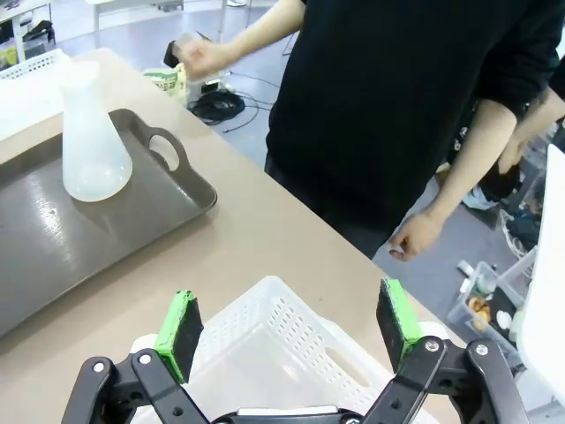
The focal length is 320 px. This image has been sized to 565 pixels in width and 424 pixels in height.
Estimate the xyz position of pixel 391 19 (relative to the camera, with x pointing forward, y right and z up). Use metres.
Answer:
(0.325, 0.133, 0.247)

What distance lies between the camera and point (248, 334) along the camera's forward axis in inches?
12.35

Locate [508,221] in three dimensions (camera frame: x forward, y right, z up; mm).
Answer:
(1870, 1579, -7)

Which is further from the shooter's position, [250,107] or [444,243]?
[250,107]

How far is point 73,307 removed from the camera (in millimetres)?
289

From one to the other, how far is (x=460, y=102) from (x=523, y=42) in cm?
13.5

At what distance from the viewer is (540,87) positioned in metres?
0.323

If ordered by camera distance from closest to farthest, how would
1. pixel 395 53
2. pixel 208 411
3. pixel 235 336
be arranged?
pixel 208 411 → pixel 235 336 → pixel 395 53

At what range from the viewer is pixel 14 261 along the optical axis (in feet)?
0.976

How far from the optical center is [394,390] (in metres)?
0.076

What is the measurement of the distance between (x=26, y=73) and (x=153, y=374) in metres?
0.792

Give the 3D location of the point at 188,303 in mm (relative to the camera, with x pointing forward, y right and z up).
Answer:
(130, -41, -36)

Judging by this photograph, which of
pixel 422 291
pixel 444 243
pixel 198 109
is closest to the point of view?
pixel 422 291

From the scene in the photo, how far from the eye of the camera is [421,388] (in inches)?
2.96

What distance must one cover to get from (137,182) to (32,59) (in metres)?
0.489

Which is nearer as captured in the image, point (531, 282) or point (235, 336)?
point (235, 336)

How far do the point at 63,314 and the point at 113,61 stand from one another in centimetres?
65.8

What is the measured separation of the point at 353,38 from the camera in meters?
0.366

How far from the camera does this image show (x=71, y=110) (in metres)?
0.287

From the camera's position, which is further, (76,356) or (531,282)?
(531,282)

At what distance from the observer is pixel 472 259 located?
159.7 cm

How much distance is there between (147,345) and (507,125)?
1.719ft

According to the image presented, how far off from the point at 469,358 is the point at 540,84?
1.487 feet
